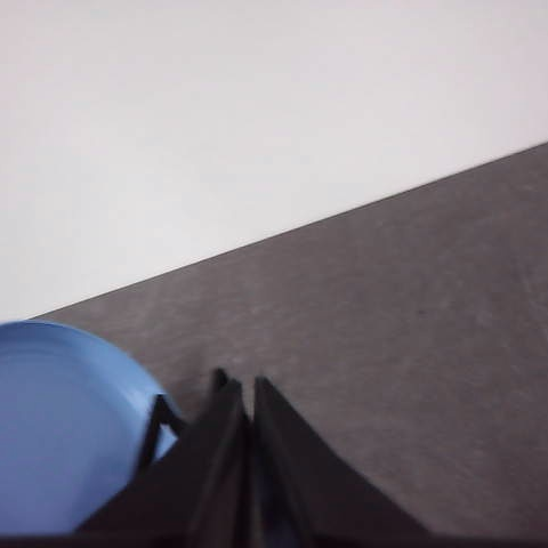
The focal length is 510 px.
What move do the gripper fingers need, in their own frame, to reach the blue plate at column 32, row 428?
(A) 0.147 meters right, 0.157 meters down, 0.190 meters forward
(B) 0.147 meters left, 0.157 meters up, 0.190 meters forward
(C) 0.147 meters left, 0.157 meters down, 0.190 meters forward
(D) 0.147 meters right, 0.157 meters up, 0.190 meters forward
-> (C) 0.147 meters left, 0.157 meters down, 0.190 meters forward
